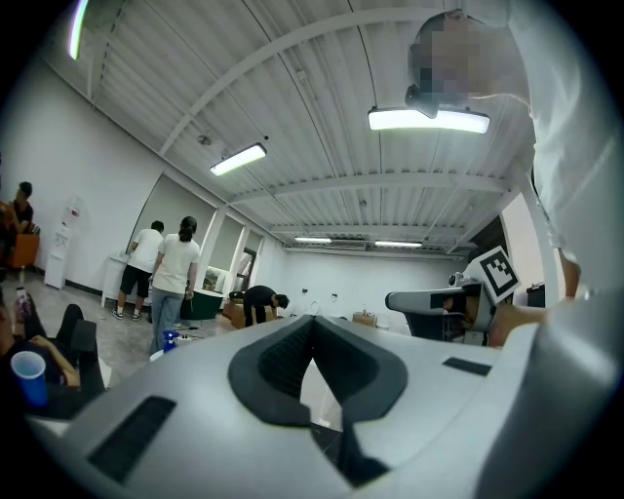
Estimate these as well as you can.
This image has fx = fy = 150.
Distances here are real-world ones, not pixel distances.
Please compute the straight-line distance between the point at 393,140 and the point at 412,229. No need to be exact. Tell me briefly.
Somewhere around 2.3 metres.
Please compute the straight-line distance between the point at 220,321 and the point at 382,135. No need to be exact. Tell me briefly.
Somewhere around 4.2 metres.
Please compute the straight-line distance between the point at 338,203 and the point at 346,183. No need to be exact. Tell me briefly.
Somewhere around 0.8 metres.
